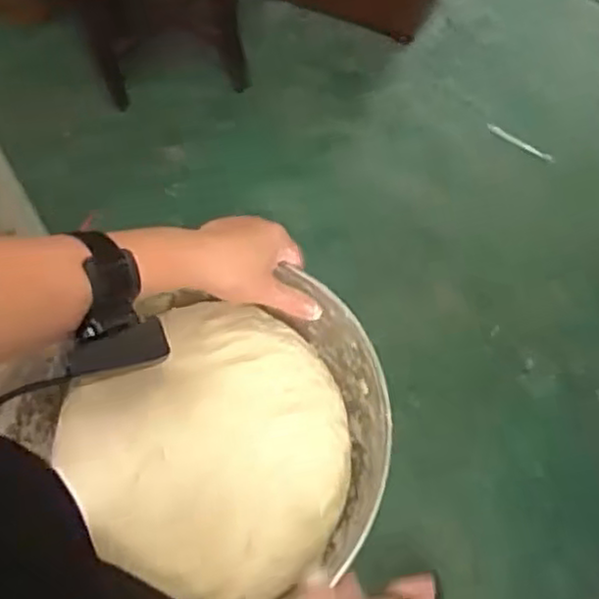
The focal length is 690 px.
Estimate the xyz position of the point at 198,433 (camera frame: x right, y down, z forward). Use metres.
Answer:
(-0.077, 0.099, 0.572)

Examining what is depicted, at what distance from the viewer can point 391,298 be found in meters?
1.70

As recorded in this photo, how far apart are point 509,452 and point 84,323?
1.06 m

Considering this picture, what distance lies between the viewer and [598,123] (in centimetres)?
163.6

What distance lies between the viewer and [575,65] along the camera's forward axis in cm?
172.2

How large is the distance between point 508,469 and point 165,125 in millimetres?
1141

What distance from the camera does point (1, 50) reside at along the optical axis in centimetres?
176.2

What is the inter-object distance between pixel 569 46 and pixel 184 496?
1.69m

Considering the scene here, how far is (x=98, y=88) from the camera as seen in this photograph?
70.04 inches

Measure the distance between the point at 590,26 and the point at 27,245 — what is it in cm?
180.4

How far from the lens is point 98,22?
177.8 centimetres

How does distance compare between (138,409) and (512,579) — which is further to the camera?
(512,579)

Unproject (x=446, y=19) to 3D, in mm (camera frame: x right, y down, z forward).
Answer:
(436, -833, 1894)

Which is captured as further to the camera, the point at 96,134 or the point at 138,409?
the point at 96,134

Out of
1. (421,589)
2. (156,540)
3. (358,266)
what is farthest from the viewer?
(358,266)

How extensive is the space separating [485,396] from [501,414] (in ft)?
0.15

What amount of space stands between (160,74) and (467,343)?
3.436ft

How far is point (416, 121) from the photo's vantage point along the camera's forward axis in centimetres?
171.5

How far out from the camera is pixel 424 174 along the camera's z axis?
5.501ft

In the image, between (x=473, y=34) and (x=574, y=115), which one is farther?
(x=473, y=34)

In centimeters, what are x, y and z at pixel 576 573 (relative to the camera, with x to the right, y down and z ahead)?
(48.6, 46.1, 125.3)

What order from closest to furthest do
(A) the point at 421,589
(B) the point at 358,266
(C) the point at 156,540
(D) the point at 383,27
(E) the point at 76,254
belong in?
(E) the point at 76,254, (C) the point at 156,540, (A) the point at 421,589, (B) the point at 358,266, (D) the point at 383,27

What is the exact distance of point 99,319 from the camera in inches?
19.14
